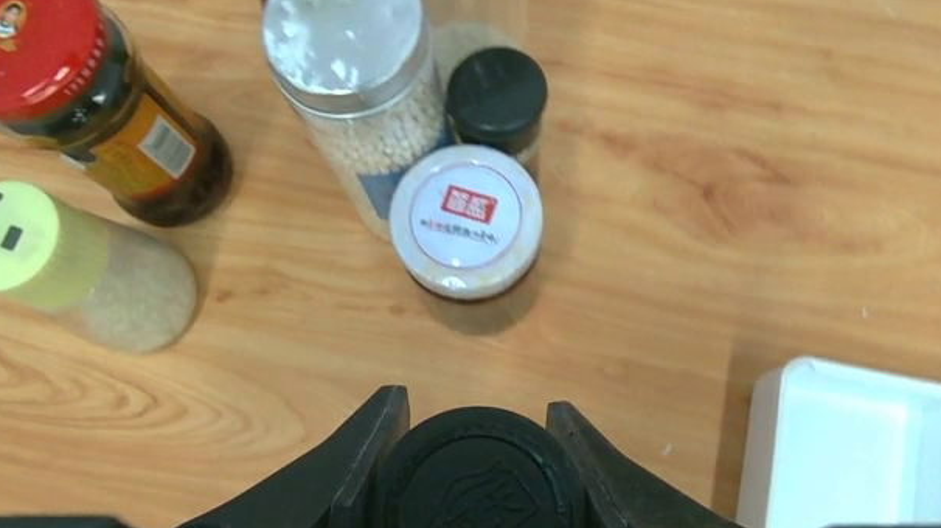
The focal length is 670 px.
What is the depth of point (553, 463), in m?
0.10
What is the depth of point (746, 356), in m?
0.34
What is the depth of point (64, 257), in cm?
26.5
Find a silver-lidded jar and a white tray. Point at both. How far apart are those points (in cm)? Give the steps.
Silver-lidded jar: pixel (345, 38), depth: about 22.3 cm
White tray: pixel (881, 449), depth: about 32.5 cm
Offset in the image plane: about 28.8 cm
Depth offset = 32.5 - 22.3 = 10.2 cm
Distance = sqrt(offset in the image plane^2 + depth offset^2) = sqrt(28.8^2 + 10.2^2) = 30.6 cm
